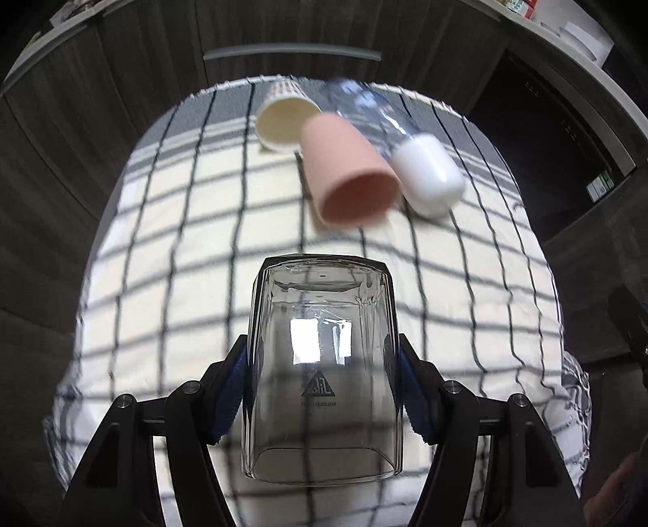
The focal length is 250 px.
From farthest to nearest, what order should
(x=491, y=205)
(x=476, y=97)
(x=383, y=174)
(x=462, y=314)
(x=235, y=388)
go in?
(x=476, y=97)
(x=491, y=205)
(x=462, y=314)
(x=383, y=174)
(x=235, y=388)

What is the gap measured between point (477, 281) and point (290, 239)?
7.76 inches

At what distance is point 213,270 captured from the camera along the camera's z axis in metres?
0.203

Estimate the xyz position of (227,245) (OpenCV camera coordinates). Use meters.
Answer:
(-0.084, -0.028, 0.212)

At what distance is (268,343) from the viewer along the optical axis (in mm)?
94

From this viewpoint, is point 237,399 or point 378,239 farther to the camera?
point 378,239

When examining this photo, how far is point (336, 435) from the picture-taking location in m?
0.081

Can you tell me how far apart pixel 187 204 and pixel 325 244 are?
0.149 meters

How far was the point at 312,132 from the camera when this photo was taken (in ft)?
0.677

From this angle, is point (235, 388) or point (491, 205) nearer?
point (235, 388)

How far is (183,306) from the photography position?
18.8 cm

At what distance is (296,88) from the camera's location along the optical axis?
227 mm

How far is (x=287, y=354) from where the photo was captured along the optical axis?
0.304ft

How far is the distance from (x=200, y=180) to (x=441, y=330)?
0.947 ft

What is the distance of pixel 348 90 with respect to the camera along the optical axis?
0.219 metres

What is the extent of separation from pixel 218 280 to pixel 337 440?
16.3 cm

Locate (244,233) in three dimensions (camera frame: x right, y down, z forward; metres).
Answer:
(-0.070, -0.039, 0.218)

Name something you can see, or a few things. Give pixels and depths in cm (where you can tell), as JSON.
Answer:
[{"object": "pink cup", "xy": [348, 178], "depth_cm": 16.8}, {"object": "patterned paper cup", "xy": [283, 118], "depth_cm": 22.3}, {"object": "clear glass cup", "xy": [321, 372]}, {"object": "clear blue-printed bottle", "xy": [364, 109]}, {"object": "white cup", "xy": [427, 174], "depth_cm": 20.1}]
